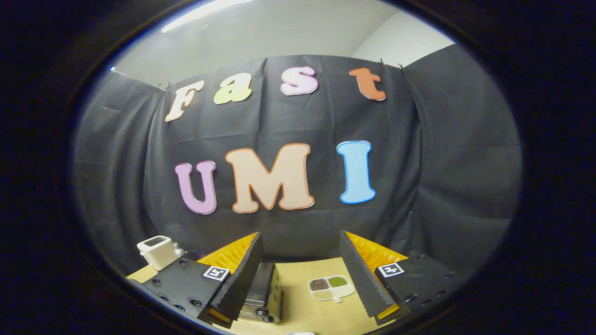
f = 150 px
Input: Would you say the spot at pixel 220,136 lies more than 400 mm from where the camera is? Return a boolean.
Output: True
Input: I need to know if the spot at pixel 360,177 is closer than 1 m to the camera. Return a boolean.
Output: True
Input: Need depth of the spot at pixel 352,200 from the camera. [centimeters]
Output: 63 cm
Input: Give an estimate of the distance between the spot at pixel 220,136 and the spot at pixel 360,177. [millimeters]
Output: 681 mm
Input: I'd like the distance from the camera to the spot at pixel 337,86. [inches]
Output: 27 in
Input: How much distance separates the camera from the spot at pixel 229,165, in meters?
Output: 0.63 m
